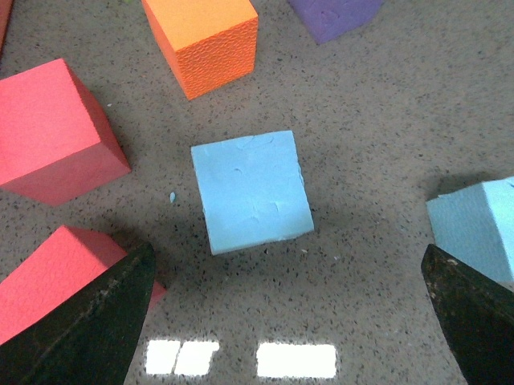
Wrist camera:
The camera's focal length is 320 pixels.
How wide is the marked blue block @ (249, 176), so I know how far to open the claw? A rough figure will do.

About 6 cm

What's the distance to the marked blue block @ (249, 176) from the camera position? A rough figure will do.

About 18 cm

